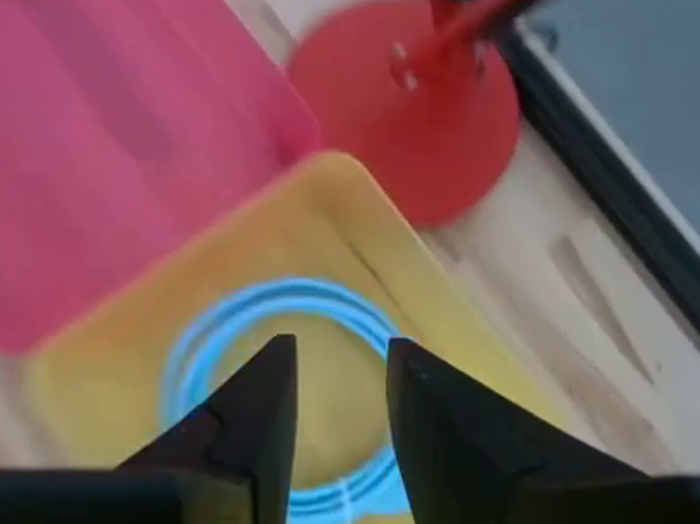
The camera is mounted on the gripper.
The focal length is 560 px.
Operator: Where's the pink tray @ (69,110) relative to the claw, left or right?
Robot: I'm going with left.
Operator: What distance lies between the light blue coil and the tips of the gripper? Round it.
Robot: Something like 20 cm.
Operator: Is the yellow tray @ (321,227) at a distance of less than 10 cm from the tips of the gripper fingers?
Robot: no
Operator: Vertical misalignment, gripper frame, to the pink tray @ (69,110): how much and which way? Round it.
Robot: Nudge it 3 cm up.
Operator: find the forward offset of the pink tray @ (69,110) from the fingertips along the gripper's axis
Round it.
Robot: 25 cm or so.
